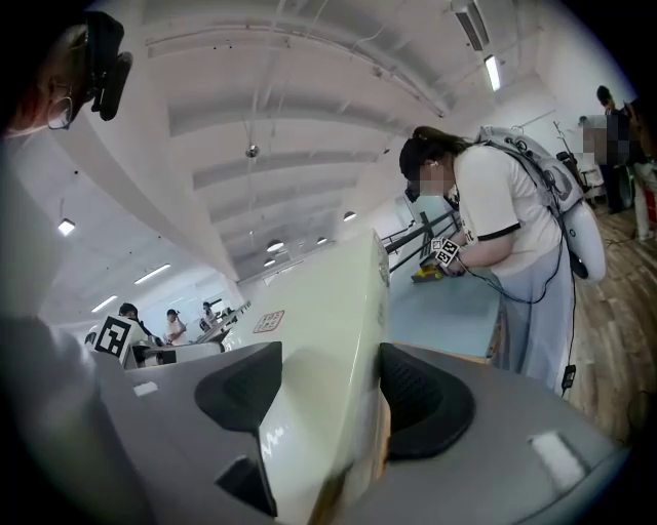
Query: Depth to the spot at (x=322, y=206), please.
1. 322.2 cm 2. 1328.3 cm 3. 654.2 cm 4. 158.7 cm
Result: 3
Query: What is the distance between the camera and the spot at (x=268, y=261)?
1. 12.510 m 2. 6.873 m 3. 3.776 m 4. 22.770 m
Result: 2
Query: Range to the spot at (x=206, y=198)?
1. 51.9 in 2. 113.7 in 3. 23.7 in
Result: 2
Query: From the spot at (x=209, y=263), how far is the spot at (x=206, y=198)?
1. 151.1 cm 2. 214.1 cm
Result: 1
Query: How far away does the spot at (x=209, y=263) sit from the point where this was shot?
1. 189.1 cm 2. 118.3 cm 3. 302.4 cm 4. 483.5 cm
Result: 3
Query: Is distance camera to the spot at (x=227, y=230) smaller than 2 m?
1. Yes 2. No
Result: 2
